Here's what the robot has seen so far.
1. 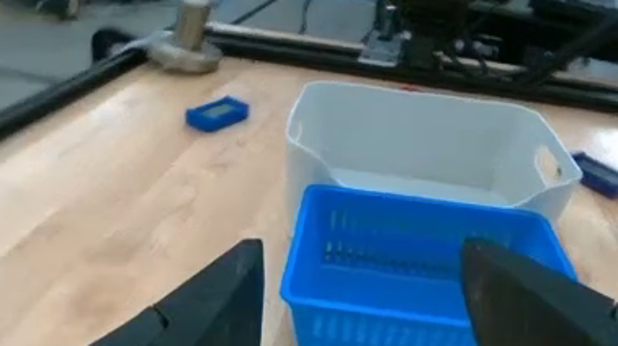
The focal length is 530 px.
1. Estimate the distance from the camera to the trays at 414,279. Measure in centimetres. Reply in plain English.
Maybe 34.9 cm.
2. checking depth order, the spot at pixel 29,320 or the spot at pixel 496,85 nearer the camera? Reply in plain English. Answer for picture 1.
The spot at pixel 29,320 is in front.
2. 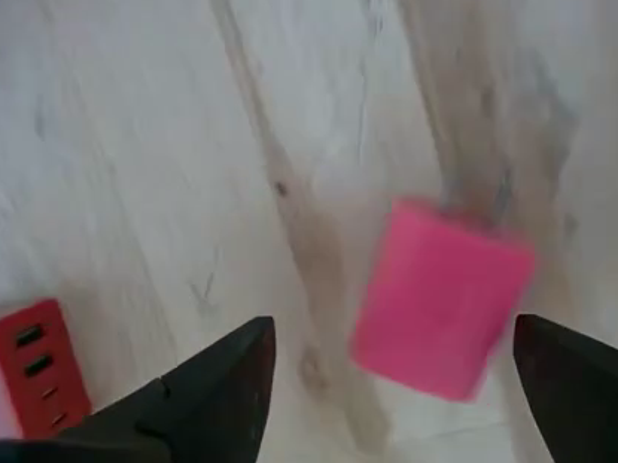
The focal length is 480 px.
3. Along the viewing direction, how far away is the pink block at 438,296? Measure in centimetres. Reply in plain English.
The depth is 11.6 cm.
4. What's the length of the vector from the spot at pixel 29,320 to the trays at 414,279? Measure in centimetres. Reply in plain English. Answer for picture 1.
Roughly 23.3 cm in a straight line.
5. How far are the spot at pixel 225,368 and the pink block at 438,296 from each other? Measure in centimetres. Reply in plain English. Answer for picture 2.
About 5.9 cm, straight-line.
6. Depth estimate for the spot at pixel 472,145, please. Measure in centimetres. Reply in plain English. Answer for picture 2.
The spot at pixel 472,145 sits about 13.1 cm away.
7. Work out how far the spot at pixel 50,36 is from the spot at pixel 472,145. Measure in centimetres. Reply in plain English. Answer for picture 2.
They're about 12.6 cm apart.
